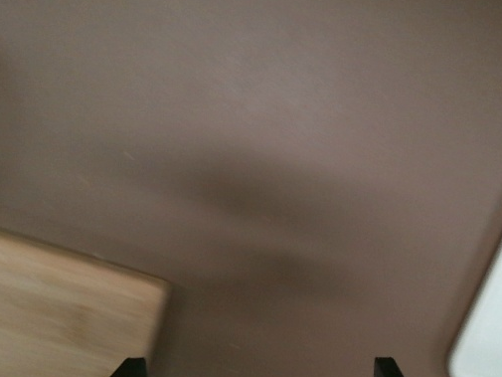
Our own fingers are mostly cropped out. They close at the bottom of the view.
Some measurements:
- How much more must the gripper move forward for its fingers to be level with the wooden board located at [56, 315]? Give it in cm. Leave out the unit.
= 13.9
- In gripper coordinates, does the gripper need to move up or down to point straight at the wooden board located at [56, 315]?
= down
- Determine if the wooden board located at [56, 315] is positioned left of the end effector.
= Yes.
